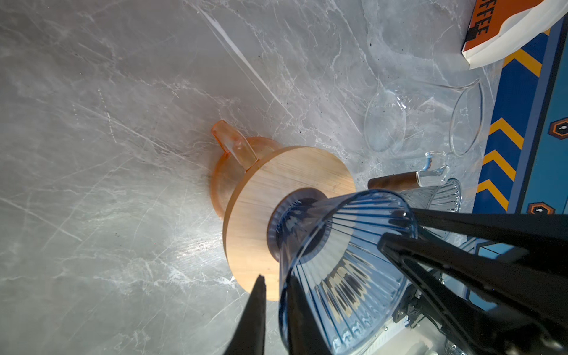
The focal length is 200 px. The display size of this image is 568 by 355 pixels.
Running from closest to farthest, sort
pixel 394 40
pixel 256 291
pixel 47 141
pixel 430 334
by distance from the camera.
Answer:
pixel 256 291 < pixel 47 141 < pixel 394 40 < pixel 430 334

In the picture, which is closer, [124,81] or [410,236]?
[410,236]

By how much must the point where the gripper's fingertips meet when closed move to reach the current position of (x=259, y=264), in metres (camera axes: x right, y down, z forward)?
(-0.012, 0.012, 0.053)

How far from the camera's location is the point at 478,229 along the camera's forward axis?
11.0 centimetres

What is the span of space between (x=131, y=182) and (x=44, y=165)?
0.057m

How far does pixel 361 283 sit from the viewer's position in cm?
14.1

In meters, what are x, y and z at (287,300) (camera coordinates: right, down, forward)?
(0.004, 0.047, 0.079)

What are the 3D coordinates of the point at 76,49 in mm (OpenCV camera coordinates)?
(-153, -88, 151)

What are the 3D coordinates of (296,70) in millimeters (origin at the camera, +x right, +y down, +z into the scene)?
(24, -115, 238)

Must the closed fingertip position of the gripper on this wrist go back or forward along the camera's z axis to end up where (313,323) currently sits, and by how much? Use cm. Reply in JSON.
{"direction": "back", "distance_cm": 2.8}

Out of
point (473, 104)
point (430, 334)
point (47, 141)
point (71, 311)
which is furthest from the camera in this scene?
point (430, 334)

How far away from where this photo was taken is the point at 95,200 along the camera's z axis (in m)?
0.175

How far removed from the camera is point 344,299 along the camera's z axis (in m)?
0.139

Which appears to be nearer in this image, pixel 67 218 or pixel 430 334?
pixel 67 218

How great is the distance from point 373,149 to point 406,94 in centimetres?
10.9

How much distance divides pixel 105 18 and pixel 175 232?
7.17 inches

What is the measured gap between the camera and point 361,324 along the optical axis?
129mm

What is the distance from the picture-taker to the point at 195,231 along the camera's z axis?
0.221m

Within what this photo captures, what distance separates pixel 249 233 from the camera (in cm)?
13.8

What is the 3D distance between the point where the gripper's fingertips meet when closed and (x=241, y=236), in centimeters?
4.9

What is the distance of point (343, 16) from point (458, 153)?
436 millimetres

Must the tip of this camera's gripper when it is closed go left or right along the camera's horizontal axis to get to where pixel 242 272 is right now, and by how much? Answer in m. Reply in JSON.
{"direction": "left", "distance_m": 0.024}

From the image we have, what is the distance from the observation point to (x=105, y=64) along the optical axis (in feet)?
0.525

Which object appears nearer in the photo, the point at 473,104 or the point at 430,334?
the point at 473,104

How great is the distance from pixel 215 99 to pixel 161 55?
0.182 feet

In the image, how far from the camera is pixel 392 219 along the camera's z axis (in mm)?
132

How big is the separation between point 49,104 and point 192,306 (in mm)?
227
